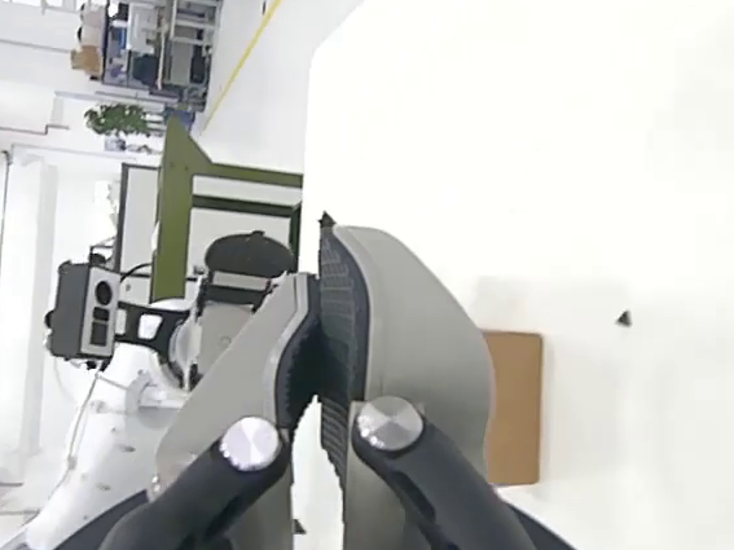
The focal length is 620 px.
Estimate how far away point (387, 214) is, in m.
0.539
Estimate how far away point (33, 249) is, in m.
6.364
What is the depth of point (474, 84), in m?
0.415
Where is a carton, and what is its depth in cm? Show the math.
Pixel: (515, 407)
Opposite edges: (513, 331), (513, 485)
Apparent span = 485 - 331 = 154 px
Physical span ≈ 8.3 cm
Depth = focal length × physical span / apparent span = 620 × 8.3 / 154 = 33.4 cm
